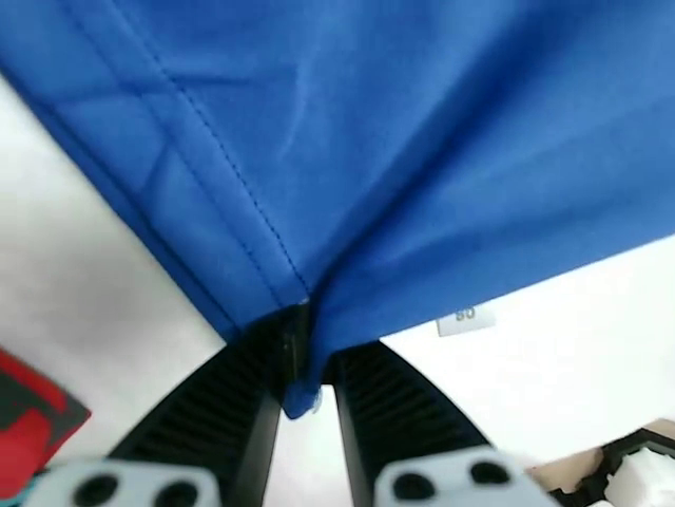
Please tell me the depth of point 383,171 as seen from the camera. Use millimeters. 113 mm, roughly.
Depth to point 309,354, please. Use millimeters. That's 119 mm.
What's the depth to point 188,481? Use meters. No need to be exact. Close to 0.07 m.
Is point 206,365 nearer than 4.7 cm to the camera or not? No
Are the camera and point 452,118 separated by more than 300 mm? No
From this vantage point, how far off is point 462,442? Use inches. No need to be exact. 3 in or so.
